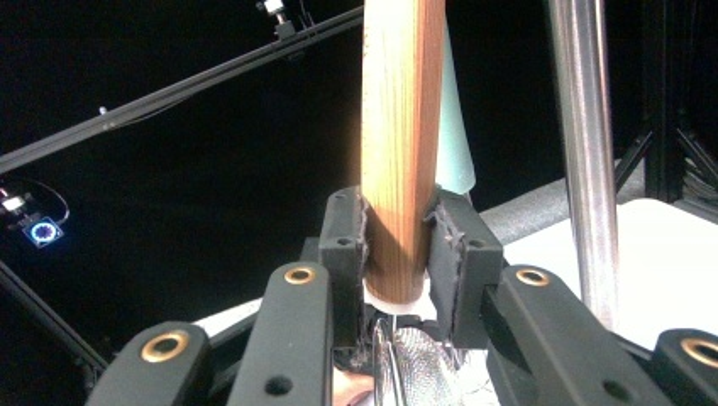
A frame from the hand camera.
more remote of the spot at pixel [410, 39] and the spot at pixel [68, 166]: spot at pixel [68, 166]
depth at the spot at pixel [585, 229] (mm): 163
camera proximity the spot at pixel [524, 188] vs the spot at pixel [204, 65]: spot at pixel [204, 65]
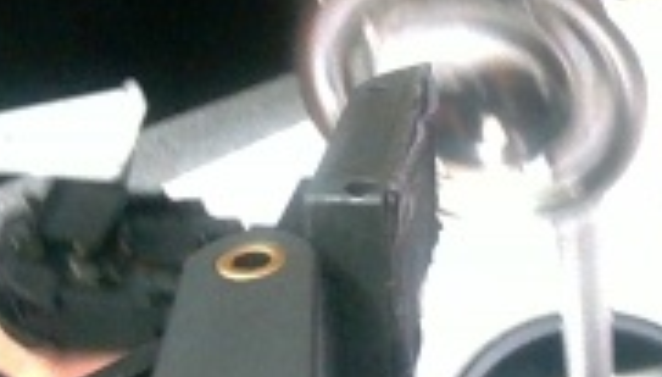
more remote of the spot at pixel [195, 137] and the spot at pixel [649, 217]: spot at pixel [195, 137]
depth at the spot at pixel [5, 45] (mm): 1182
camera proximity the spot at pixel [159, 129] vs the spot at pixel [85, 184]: spot at pixel [85, 184]
